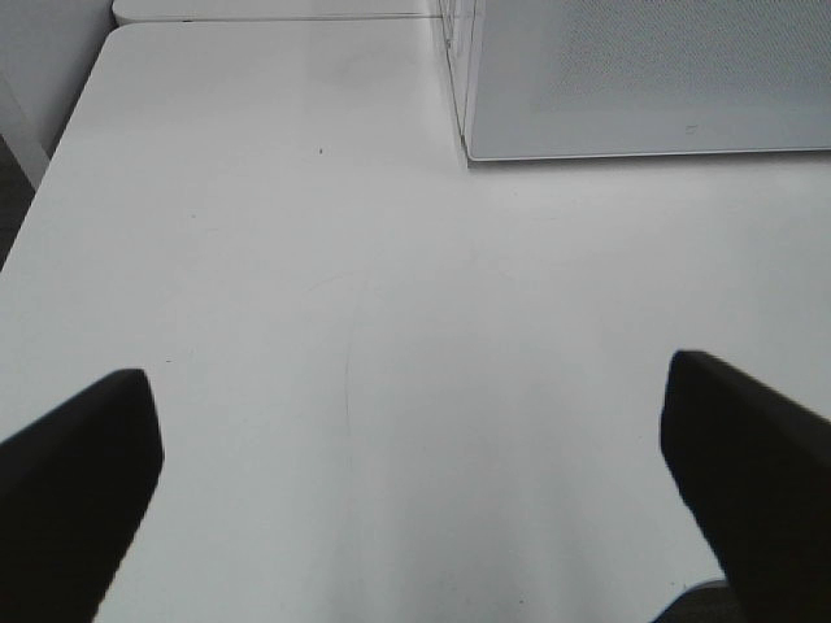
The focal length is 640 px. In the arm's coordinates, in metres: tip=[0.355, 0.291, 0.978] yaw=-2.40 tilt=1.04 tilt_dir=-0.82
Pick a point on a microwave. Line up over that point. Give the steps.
Microwave: at (558, 78)
Going straight down, the gripper lands: below the image
Offset right in the image ≈ 0.107 m
Offset up in the image ≈ 0.360 m
Image right, in the arm's axes = (cos(yaw), sin(yaw)) = (cos(-2.40), sin(-2.40)) = (-0.737, -0.675)
Image up, in the arm's axes = (-sin(yaw), cos(yaw)) = (0.675, -0.737)
Move = offset right × image right + offset up × image up = 0.107 × (-0.737, -0.675) + 0.360 × (0.675, -0.737) = (0.164, -0.338) m
Target = tip + move = (0.355, 0.291) + (0.164, -0.338) = (0.519, -0.047) m
Length of the move = √(0.164² + (-0.338)²) = 0.376 m
Lined up before the move (within 0.02 m)? 0.376 ≥ 0.02, so no
